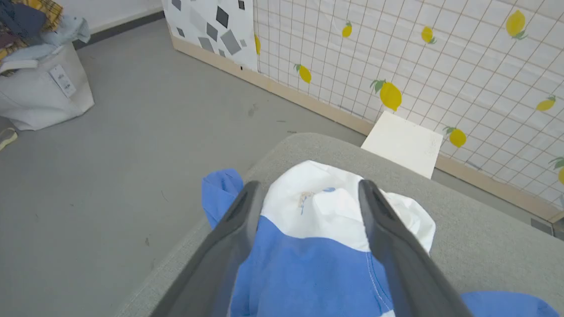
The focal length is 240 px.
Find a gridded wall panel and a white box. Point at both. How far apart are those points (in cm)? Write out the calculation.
Gridded wall panel: pixel (479, 60), depth ~ 62.9 cm
White box: pixel (403, 142), depth ~ 77.5 cm
Offset across the image ~ 25.0 cm
Depth offset = 77.5 - 62.9 = 14.6 cm
Total distance = sqrt(offset across the image**2 + depth offset**2) = sqrt(25.0**2 + 14.6**2) = 29.0 cm
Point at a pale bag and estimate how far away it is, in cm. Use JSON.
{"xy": [37, 94], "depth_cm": 77.1}
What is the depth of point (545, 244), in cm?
34.1
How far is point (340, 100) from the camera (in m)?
0.935
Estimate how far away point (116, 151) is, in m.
0.831
